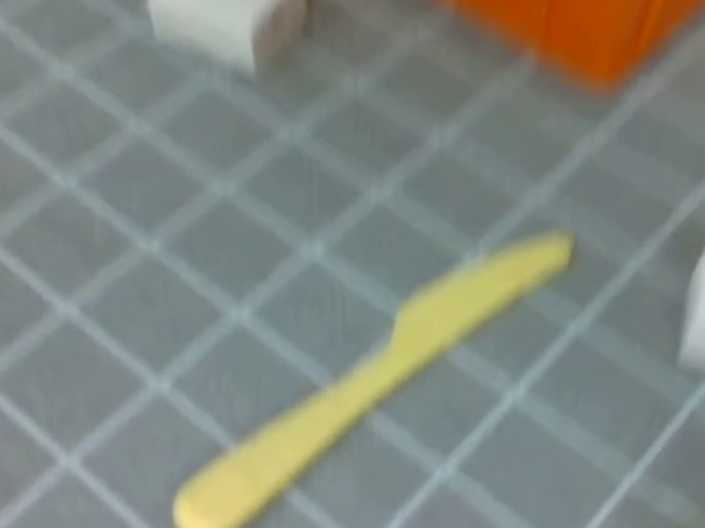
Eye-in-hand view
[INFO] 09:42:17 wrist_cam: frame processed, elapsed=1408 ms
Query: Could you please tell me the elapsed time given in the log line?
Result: The elapsed time is 1408 ms.
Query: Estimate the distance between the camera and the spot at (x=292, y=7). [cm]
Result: about 46.8 centimetres
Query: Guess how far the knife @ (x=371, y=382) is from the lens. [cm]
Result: about 36.9 centimetres
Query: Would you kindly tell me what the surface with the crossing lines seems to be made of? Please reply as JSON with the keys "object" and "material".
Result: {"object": "surface with crossing lines", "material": "seems to be fabric"}
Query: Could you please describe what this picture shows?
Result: The slightly blurry picture shows a yellow knife lying on a grey checked surface, with parts of an orange object and some whitish objects at the edges.
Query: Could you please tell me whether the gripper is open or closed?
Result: I'm afraid no gripper can be seen in this photo, so I can't tell whether it is open or closed.
